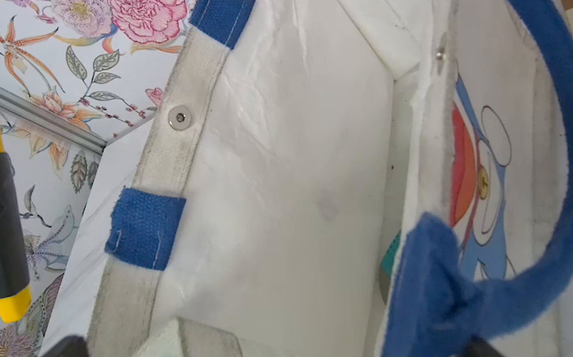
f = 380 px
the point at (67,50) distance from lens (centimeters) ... 70.3
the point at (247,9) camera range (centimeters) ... 25.0
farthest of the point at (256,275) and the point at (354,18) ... point at (354,18)
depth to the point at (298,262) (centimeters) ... 27.3
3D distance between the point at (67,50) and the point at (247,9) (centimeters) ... 61.7
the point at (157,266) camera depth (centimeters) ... 21.3
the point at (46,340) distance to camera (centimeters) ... 72.2
